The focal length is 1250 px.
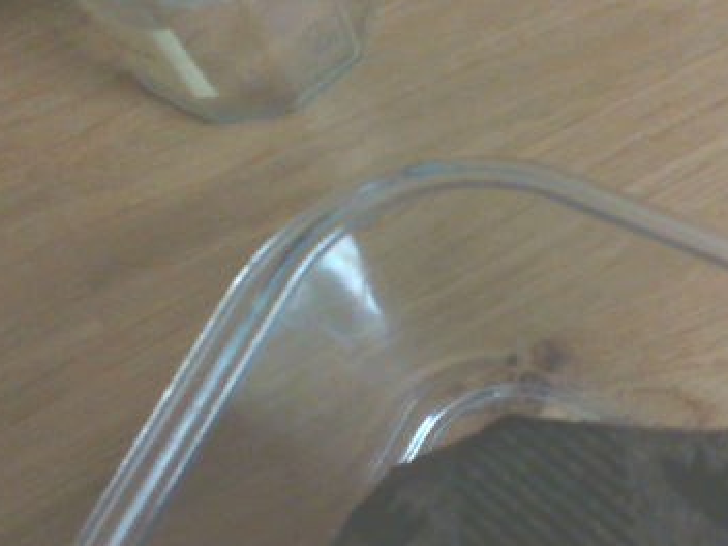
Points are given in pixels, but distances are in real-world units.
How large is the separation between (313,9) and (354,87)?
3.4 cm

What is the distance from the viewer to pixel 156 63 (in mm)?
302

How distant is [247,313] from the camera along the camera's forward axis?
0.999 ft

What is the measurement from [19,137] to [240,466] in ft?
0.374

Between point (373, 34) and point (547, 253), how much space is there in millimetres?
79

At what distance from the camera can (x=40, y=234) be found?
0.326 meters

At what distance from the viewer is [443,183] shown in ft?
1.008

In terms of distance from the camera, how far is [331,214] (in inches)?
12.22

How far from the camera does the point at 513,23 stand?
324 millimetres

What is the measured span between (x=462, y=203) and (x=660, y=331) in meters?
0.057

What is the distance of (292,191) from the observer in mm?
317

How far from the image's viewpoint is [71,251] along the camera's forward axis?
322mm

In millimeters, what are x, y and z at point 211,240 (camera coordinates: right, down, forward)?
(-38, -8, 316)

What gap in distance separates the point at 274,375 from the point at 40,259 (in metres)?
0.072

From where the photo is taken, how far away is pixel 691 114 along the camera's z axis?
305 millimetres

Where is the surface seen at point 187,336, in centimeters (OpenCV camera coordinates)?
(-4.3, 1.5, 30.7)

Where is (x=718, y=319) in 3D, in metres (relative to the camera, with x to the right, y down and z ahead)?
(0.080, 0.011, 0.282)

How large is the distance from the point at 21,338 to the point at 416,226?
10.2 centimetres
